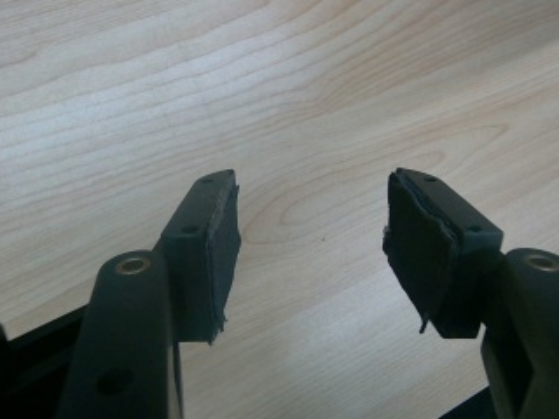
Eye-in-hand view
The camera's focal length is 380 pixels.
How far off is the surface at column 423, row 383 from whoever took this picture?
19.9 centimeters

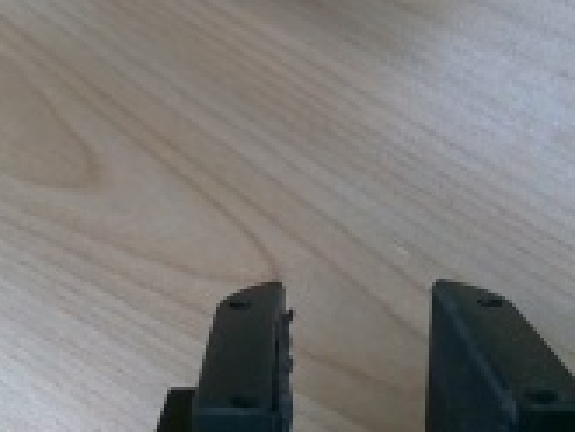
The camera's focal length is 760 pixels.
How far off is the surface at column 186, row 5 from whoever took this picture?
15.1 centimeters

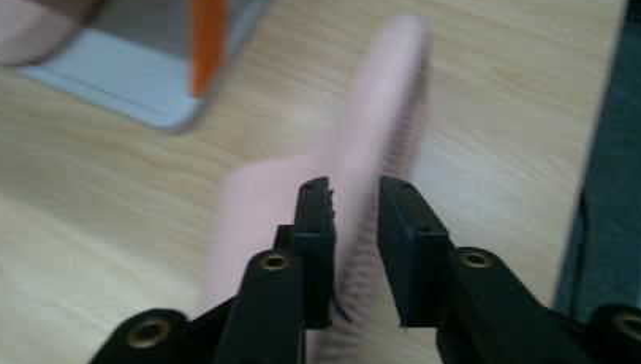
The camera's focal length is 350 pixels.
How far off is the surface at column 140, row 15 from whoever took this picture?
28.8 centimeters

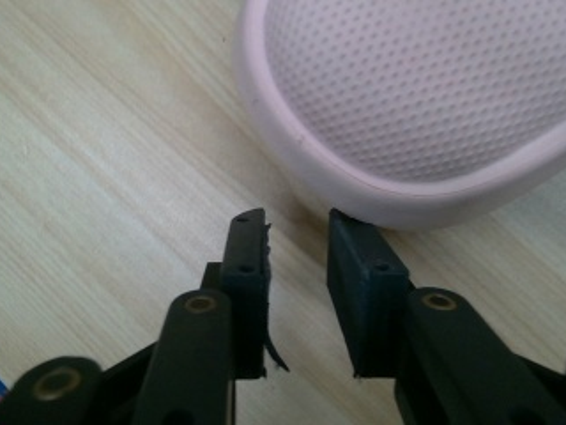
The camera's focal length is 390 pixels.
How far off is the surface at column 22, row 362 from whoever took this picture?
13.8 centimeters

